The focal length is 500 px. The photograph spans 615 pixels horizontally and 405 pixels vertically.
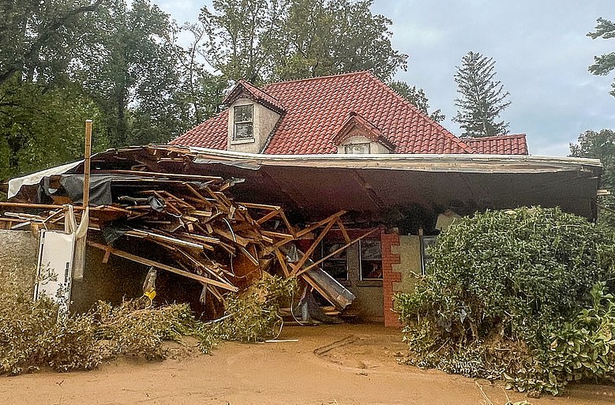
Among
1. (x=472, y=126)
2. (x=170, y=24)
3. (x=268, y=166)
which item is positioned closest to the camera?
(x=268, y=166)

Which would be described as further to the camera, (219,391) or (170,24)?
(170,24)

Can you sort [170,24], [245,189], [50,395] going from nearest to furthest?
[50,395]
[245,189]
[170,24]

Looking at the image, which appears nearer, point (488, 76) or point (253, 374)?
point (253, 374)

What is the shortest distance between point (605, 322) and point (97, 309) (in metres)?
6.15

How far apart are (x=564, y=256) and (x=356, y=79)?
12.9 m

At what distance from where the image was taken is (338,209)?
11173 millimetres

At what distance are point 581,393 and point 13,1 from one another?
1905cm

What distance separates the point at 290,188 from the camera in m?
9.57

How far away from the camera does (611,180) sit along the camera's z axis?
94.7 feet

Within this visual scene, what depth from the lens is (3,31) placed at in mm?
16480

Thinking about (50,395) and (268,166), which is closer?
(50,395)

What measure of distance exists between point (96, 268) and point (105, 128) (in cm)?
1880

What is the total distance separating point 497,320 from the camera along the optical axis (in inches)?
221

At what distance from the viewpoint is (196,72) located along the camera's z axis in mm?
29383

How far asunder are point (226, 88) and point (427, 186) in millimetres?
19357

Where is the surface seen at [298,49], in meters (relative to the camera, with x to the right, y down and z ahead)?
(-0.49, -7.84, 25.79)

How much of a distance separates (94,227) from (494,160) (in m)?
6.00

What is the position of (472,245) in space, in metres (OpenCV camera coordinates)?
(1.88, 0.49, 5.77)

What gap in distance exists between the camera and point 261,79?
26.3 metres

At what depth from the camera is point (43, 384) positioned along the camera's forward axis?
186 inches

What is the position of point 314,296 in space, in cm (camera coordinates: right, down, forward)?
(16, 214, 1152)

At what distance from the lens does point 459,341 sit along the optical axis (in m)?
6.03
